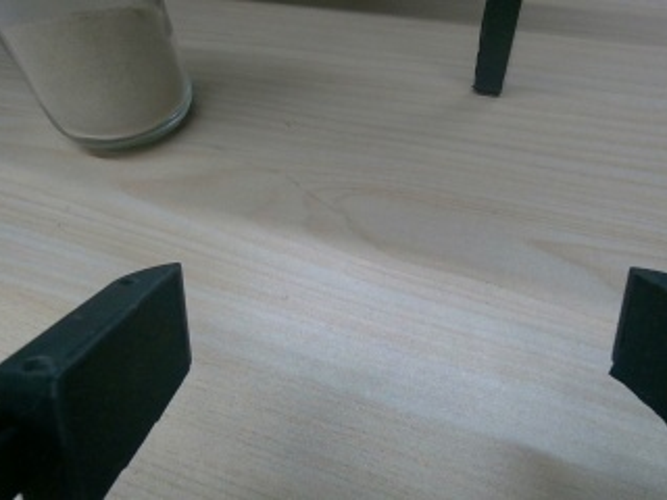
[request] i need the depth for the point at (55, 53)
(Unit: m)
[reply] Around 0.223m.
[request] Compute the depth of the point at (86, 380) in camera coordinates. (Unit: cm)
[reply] Around 6.3cm.
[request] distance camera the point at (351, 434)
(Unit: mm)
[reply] Around 157mm.
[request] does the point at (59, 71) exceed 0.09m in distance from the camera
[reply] Yes.
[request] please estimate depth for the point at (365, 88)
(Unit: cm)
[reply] Around 30.4cm.
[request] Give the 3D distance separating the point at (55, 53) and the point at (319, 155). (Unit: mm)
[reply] Around 137mm.
